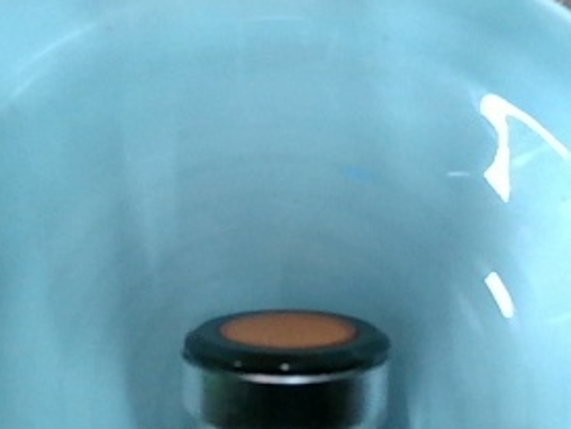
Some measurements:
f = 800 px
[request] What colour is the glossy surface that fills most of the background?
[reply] Light blue
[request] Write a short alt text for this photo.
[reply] A round, dark-rimmed object with an orange-brown top in front of a shiny, curved blue surface.
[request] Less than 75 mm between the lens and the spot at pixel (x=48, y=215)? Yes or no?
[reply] No
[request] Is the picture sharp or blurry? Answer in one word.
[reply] Blurry
